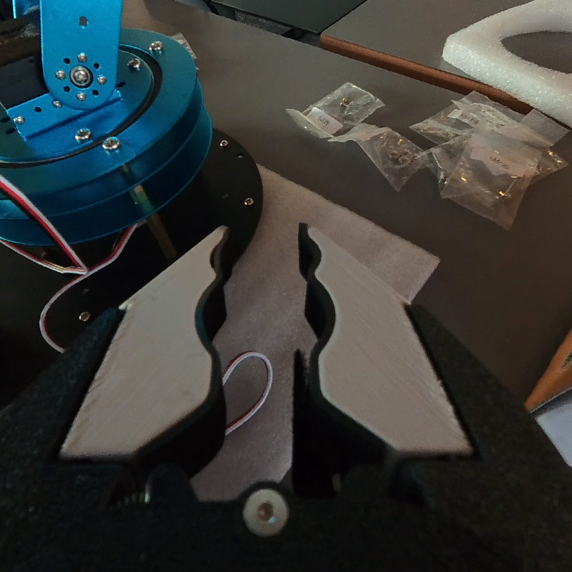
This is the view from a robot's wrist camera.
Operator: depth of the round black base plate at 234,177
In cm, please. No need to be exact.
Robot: 22
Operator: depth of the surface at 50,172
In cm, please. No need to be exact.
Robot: 13
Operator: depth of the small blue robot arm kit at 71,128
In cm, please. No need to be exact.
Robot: 15
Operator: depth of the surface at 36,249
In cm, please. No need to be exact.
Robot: 20
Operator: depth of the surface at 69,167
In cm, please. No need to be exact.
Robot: 13
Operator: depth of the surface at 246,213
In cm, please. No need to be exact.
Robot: 21
